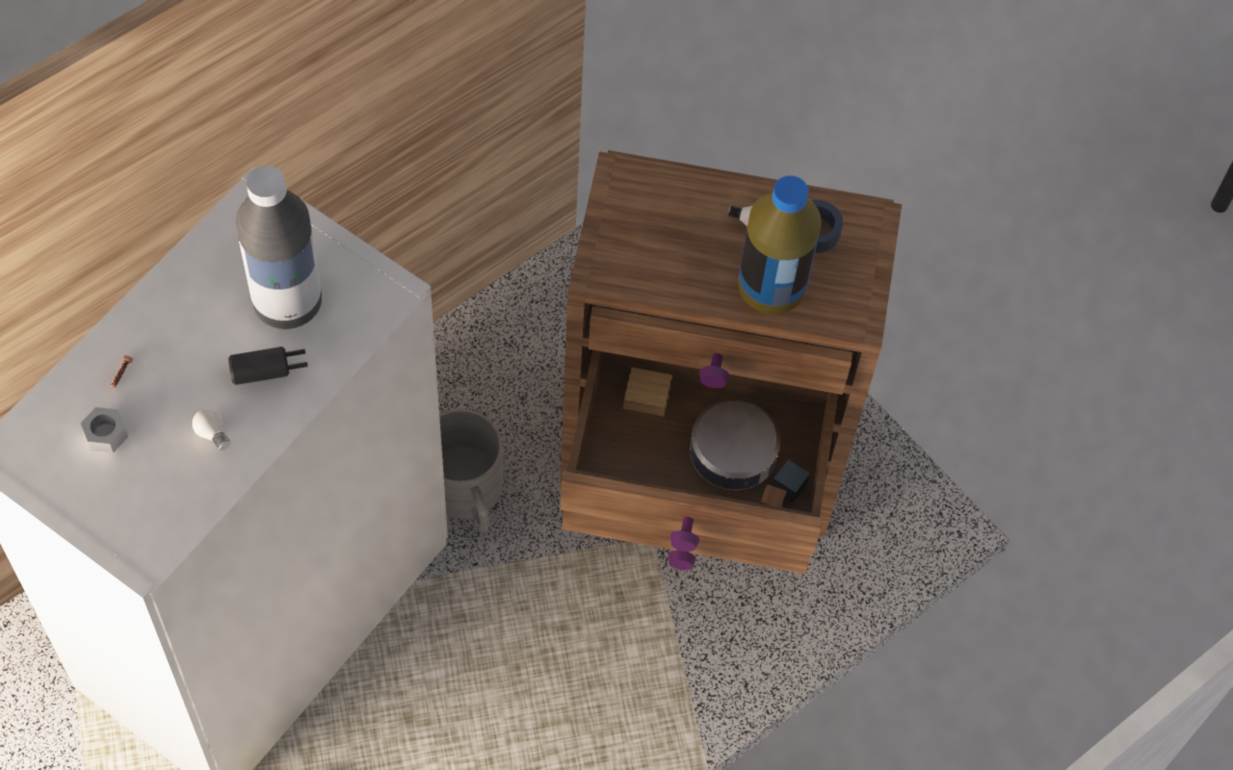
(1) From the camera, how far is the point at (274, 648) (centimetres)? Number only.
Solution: 207
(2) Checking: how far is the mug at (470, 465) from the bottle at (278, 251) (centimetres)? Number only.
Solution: 68
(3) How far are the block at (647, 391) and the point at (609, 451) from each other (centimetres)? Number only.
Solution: 7
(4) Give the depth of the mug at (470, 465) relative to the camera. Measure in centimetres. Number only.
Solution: 240
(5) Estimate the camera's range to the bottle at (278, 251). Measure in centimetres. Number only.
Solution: 176
